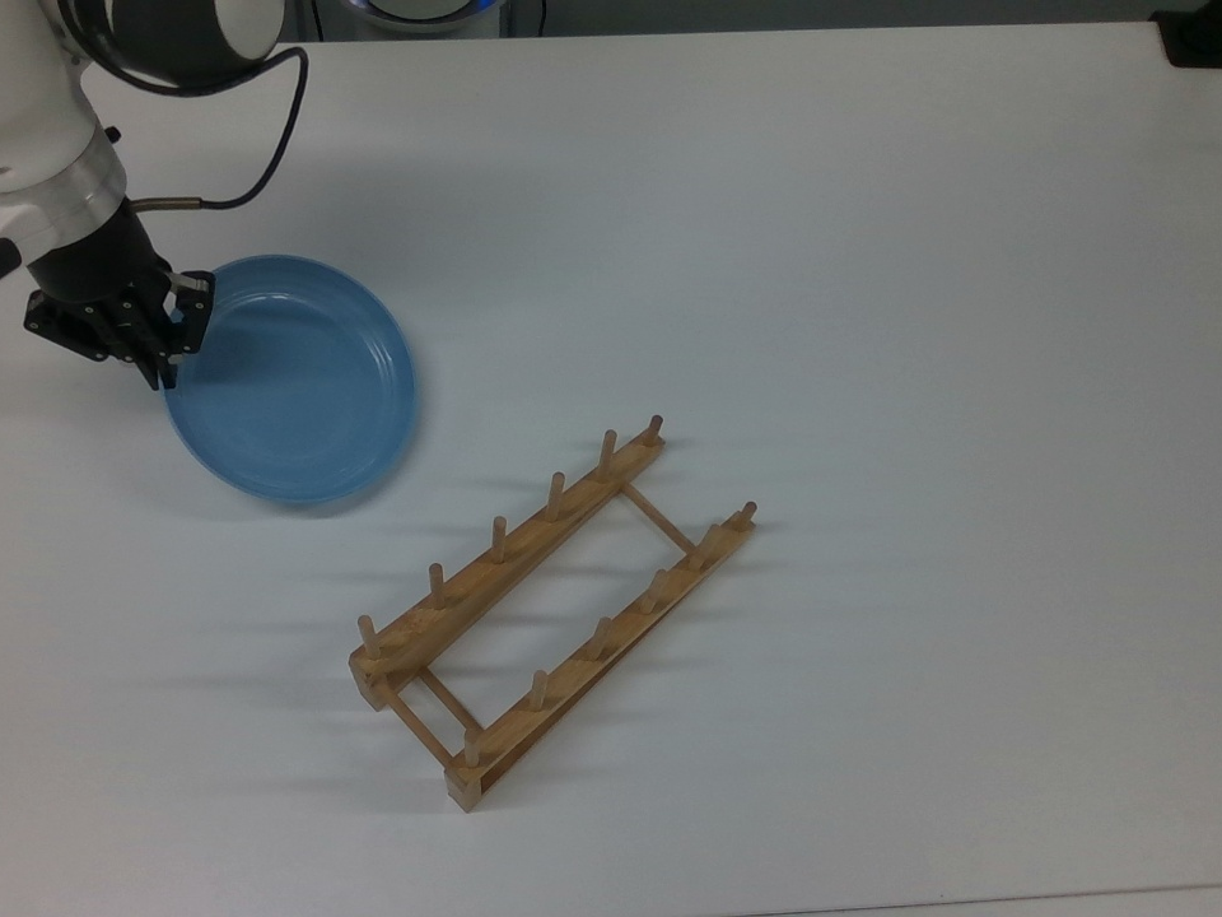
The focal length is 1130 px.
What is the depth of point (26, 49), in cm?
57.2
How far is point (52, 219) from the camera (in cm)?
64.1
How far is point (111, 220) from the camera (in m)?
0.685
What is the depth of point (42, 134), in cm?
60.6
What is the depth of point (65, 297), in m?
0.704
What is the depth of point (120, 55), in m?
0.614
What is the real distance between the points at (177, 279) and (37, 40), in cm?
19.7
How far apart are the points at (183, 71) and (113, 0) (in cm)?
4.7
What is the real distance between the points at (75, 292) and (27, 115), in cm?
13.5
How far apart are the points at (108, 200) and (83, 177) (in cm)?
2.6
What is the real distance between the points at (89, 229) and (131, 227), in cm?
4.3
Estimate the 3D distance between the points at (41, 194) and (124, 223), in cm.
6.9
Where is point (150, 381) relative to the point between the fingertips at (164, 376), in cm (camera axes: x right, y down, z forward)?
-0.6, 0.5, -1.5
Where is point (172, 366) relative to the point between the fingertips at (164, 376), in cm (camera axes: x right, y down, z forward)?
1.2, -0.6, -2.1
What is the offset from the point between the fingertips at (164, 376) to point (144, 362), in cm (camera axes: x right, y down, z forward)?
-0.5, -0.8, -3.0
